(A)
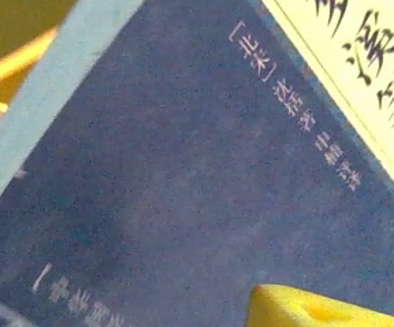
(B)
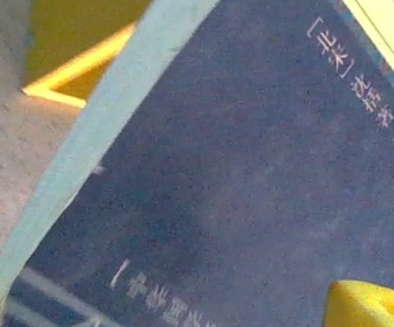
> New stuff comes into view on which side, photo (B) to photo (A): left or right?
right
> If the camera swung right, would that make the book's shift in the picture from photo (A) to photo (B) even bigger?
no
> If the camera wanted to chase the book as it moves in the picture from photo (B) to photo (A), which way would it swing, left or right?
left
